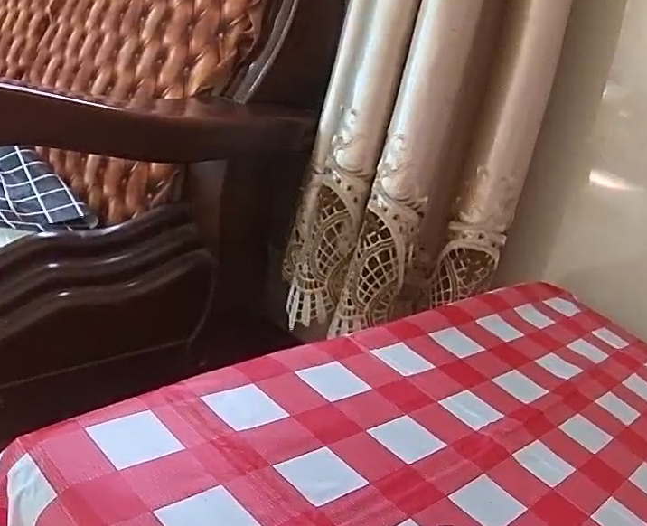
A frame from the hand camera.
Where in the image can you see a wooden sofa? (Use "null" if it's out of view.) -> (55, 180)
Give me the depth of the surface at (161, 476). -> 10.2 in
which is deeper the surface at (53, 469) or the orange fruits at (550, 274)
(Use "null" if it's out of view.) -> null
